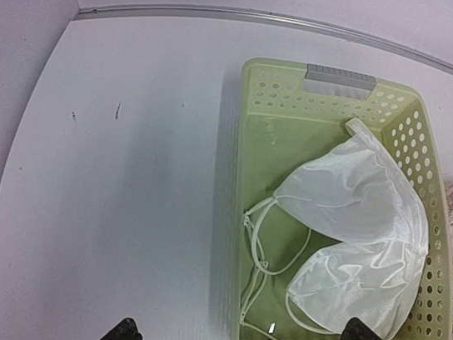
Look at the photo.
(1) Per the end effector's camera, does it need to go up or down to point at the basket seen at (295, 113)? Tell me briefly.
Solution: Direction: up.
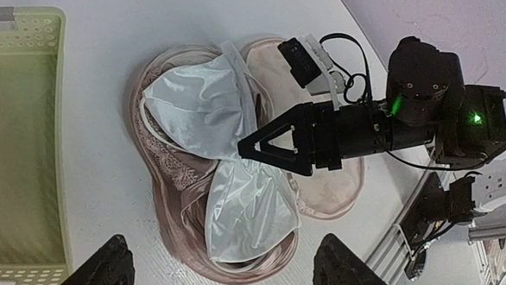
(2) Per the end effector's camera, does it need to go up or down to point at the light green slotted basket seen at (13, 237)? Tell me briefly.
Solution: Direction: down.
